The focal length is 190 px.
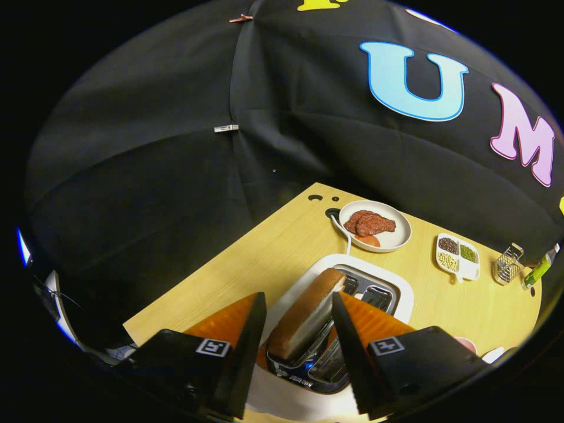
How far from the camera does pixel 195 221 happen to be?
67.4cm

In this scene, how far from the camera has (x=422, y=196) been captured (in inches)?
20.40

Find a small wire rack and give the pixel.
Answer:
(509, 262)

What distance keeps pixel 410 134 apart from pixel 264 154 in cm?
56.2

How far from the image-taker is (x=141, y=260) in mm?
517

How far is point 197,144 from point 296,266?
0.539m

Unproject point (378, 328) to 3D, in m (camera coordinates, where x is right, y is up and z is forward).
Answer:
(0.050, -0.073, 0.076)

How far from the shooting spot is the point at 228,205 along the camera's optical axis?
30.65 inches

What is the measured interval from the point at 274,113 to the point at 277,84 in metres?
0.137

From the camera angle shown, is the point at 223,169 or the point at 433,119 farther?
the point at 223,169

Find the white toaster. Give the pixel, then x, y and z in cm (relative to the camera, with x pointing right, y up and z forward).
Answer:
[404, 293], at (12.2, -9.5, 15.0)

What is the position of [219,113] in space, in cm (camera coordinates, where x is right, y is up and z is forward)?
(-23.4, 40.2, 58.4)

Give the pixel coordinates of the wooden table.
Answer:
(250,258)

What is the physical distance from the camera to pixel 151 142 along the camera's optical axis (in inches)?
17.39

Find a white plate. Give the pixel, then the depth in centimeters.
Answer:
[400, 238], 43.6 centimeters

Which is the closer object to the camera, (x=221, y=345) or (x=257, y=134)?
(x=221, y=345)

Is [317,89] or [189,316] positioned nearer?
[189,316]

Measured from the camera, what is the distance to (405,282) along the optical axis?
16.0cm

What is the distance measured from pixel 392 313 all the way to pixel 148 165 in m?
0.664

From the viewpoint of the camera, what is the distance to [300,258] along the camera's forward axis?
41.9cm

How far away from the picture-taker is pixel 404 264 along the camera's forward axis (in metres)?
0.375
